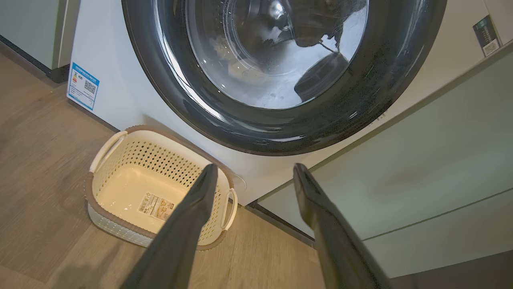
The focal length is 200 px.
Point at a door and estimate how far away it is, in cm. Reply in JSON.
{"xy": [280, 134], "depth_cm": 41.6}
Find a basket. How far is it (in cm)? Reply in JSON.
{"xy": [160, 156], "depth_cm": 53.2}
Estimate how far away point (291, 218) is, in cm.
68.5
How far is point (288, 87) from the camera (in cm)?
39.9
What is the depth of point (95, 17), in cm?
36.0
